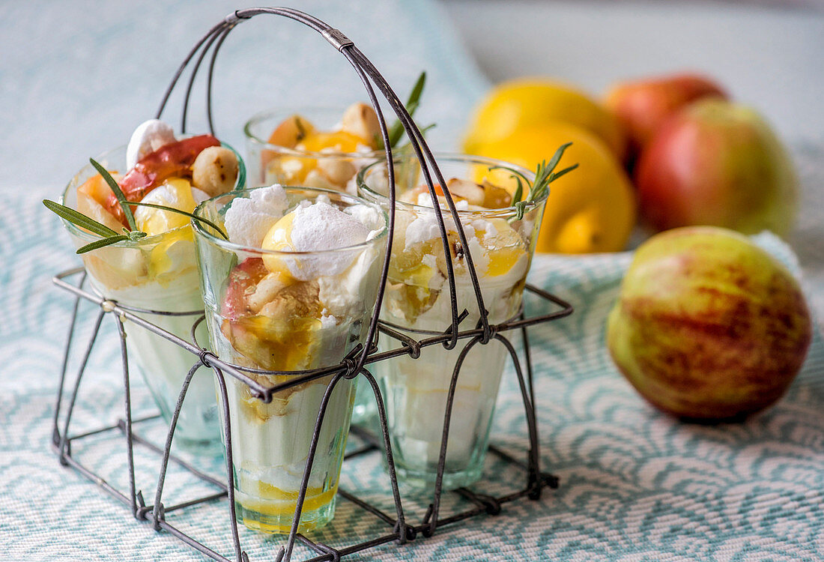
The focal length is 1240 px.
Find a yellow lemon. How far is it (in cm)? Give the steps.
Position in the image: (577, 192)
Endpoints: (526, 130), (622, 248)
Size in pixels = sqrt((622 - 526)**2 + (248 - 130)**2) = 152 px
True size ~ 7.5 cm
Distance = focal length * true size / size in pixels = 1240 * 7.5 / 152 = 61.2 cm
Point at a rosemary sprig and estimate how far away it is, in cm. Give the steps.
Position in the image: (126, 211)
Endpoints: (46, 207), (228, 236)
Size in pixels = sqrt((228 - 46)**2 + (236 - 207)**2) = 184 px
True size ~ 5.7 cm
Distance = focal length * true size / size in pixels = 1240 * 5.7 / 184 = 38.4 cm
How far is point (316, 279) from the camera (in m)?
0.36
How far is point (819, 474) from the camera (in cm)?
47.3
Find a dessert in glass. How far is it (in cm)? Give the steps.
Position in the image: (288, 331)
Endpoints: (282, 531), (293, 188)
Size in pixels = sqrt((293 - 282)**2 + (531 - 188)**2) = 343 px
True size ~ 10.3 cm
Distance = focal length * true size / size in pixels = 1240 * 10.3 / 343 = 37.2 cm
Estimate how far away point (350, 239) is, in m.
0.37
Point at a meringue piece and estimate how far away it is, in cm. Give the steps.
Position in the image: (255, 215)
Endpoints: (230, 240), (282, 188)
Size in pixels = sqrt((282 - 230)**2 + (240 - 188)**2) = 74 px
True size ~ 2.2 cm
Distance = focal length * true size / size in pixels = 1240 * 2.2 / 74 = 36.9 cm
